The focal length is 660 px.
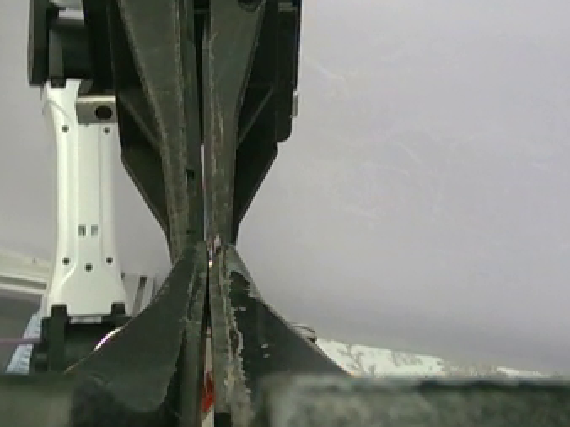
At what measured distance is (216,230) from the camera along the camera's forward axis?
0.168m

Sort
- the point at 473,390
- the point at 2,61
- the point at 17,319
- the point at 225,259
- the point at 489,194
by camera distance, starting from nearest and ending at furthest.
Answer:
the point at 473,390
the point at 225,259
the point at 2,61
the point at 17,319
the point at 489,194

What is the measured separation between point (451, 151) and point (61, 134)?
0.485 metres

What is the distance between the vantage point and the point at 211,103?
175 millimetres

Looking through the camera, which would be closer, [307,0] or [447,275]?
[307,0]

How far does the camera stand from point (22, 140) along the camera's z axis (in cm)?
76.8

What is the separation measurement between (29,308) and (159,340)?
2.463ft

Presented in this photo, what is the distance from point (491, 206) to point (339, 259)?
20.0 centimetres

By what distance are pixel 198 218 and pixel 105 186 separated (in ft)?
1.249

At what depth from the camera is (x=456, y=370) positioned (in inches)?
34.00

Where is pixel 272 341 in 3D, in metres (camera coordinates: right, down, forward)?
(-0.002, 0.017, 0.092)

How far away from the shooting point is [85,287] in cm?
50.8

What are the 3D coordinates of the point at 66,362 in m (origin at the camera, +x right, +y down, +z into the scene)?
(-0.166, 0.112, 0.492)

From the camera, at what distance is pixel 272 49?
21.2 cm

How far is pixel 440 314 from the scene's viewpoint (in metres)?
0.919

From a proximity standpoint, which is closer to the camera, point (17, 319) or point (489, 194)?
point (17, 319)

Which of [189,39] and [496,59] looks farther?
[496,59]

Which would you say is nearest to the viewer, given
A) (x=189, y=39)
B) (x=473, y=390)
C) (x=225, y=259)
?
(x=473, y=390)

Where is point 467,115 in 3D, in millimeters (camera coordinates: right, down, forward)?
(215, -117, 803)

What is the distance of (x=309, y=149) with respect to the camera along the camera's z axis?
2.640 ft

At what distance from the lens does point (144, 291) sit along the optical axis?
834mm

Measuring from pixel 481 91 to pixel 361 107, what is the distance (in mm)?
140

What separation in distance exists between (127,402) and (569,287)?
0.957 m
